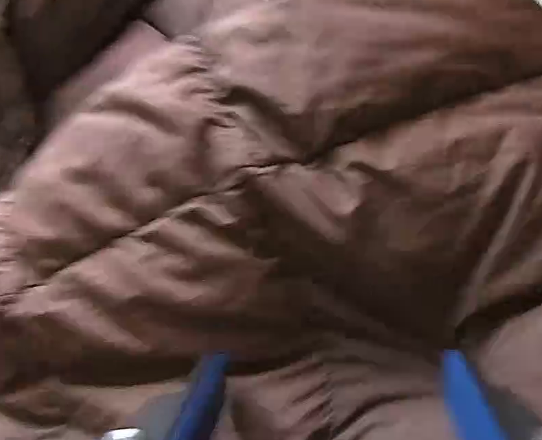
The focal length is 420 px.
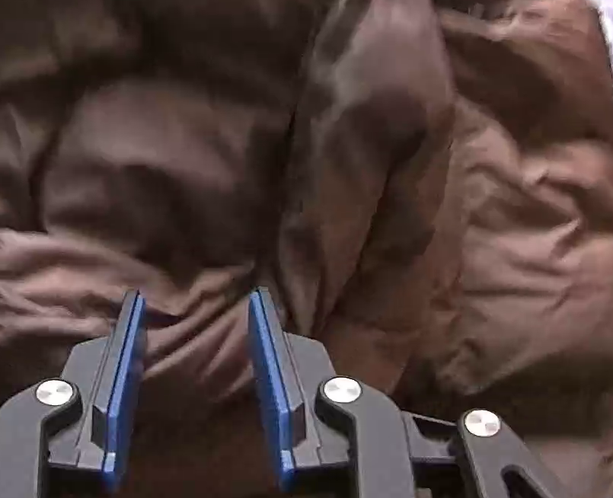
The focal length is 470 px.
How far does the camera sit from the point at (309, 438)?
around 2.9 inches
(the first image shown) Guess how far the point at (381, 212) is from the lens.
around 4.1 inches
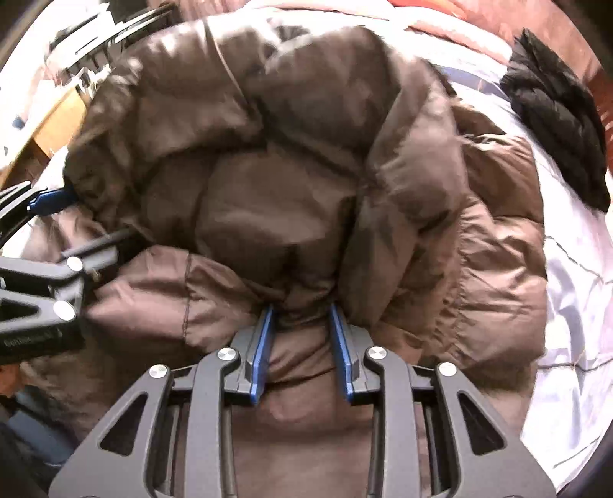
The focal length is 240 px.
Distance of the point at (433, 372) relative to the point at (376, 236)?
around 2.2 inches
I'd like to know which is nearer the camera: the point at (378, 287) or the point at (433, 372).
the point at (433, 372)
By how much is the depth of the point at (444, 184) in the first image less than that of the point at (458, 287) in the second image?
3.7 inches
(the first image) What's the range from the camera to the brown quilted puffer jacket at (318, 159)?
around 4.5 inches
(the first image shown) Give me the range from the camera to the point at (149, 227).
around 4.8 inches
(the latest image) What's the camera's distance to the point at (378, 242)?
around 3.5 inches
